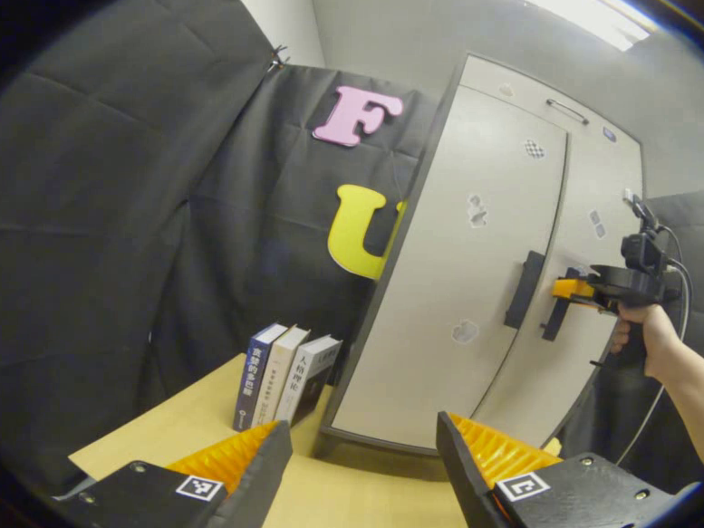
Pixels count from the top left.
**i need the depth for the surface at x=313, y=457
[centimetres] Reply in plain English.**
The image puts the surface at x=313, y=457 at a depth of 53.5 centimetres.

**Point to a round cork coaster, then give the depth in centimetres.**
This photo doesn't show any round cork coaster.

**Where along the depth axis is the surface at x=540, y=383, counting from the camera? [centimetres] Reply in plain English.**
The range from the camera to the surface at x=540, y=383 is 48.0 centimetres.

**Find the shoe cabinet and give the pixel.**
x=473, y=247

